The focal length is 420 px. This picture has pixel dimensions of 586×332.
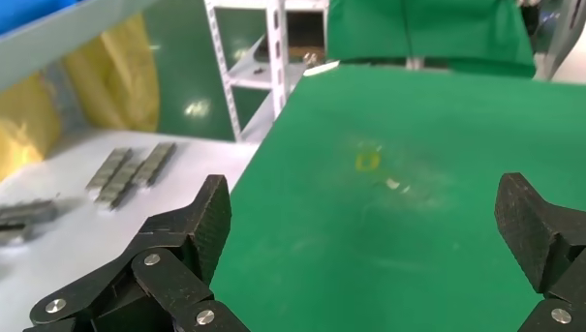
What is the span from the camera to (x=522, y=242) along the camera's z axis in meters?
0.130

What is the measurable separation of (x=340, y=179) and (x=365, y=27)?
2.790 feet

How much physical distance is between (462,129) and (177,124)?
1.667m

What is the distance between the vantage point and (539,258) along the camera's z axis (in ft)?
0.390

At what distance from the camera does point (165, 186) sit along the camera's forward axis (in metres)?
0.680

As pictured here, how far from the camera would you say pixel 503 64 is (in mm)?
1186

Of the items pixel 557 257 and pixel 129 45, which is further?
pixel 129 45

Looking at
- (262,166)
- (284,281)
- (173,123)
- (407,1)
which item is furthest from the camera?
(173,123)

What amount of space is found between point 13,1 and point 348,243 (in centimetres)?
34.1

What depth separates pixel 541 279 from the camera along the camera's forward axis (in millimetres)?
118

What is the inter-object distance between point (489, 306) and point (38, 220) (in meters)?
0.594

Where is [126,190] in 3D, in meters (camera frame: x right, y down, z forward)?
(-0.254, 0.037, 0.673)

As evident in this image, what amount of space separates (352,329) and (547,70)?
1.818 m

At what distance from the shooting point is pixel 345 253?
43.7 cm

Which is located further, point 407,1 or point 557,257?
point 407,1

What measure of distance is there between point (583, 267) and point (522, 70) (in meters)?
1.265

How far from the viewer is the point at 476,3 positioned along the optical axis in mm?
1111

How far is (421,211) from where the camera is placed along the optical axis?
1.554ft

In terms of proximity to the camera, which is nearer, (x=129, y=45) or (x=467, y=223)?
(x=467, y=223)

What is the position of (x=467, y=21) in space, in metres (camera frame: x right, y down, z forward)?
(0.496, -0.411, 1.148)

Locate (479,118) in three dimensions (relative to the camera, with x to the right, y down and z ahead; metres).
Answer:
(0.282, -0.072, 0.610)

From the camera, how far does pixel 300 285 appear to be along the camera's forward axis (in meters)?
0.410

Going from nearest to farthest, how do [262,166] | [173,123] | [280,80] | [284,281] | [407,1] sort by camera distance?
[284,281] → [262,166] → [280,80] → [407,1] → [173,123]
